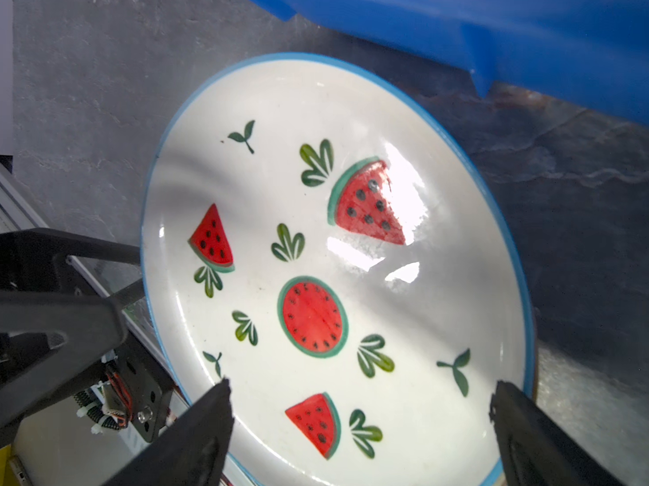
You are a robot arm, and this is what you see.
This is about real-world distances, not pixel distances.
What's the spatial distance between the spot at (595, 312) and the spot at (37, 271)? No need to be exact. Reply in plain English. roughly 28 centimeters
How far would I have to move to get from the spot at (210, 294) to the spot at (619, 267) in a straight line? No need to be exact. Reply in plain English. My estimate is 19 centimeters.
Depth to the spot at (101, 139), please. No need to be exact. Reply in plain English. 29 centimeters from the camera.
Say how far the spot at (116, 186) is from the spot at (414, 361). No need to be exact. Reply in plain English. 29 centimeters
